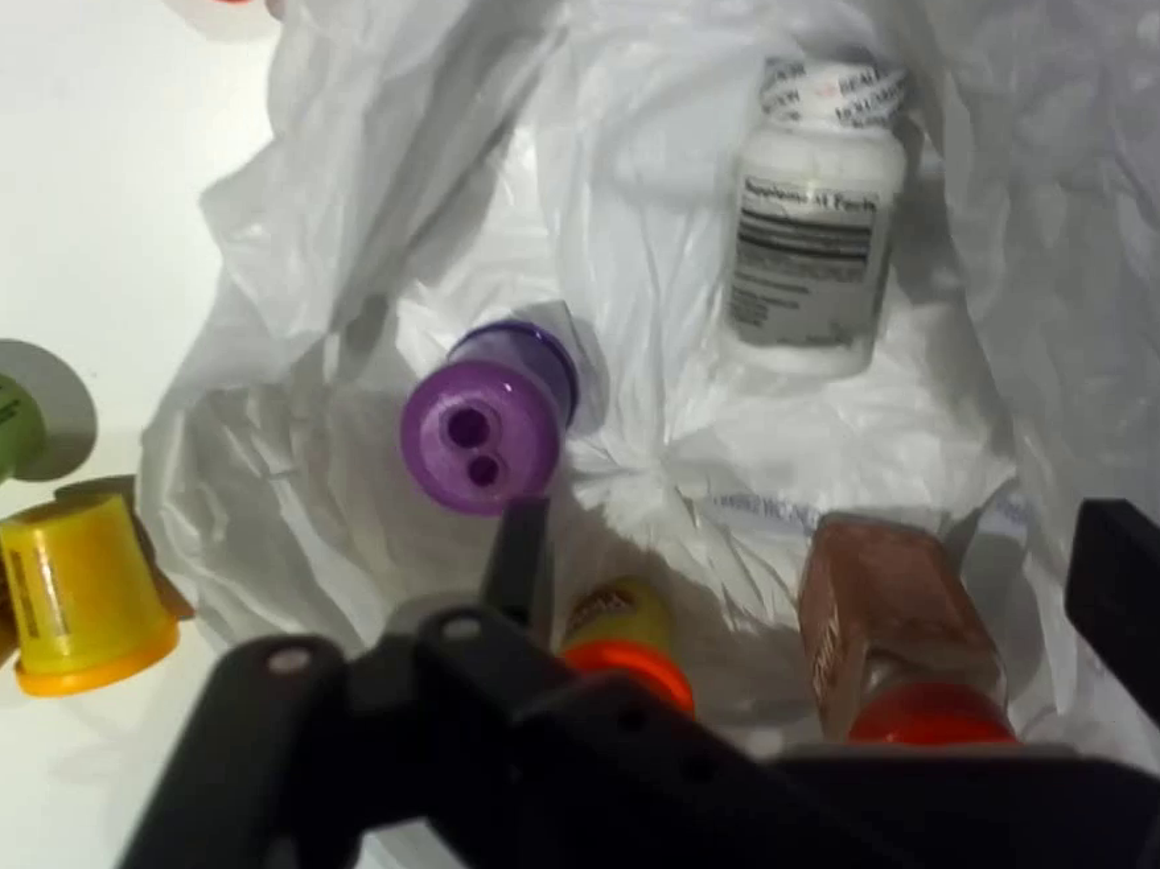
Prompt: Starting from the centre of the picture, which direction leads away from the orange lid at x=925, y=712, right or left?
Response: left

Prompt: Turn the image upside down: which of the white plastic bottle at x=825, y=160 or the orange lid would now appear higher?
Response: the orange lid

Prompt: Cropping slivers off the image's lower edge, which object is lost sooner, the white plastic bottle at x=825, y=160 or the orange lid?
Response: the orange lid

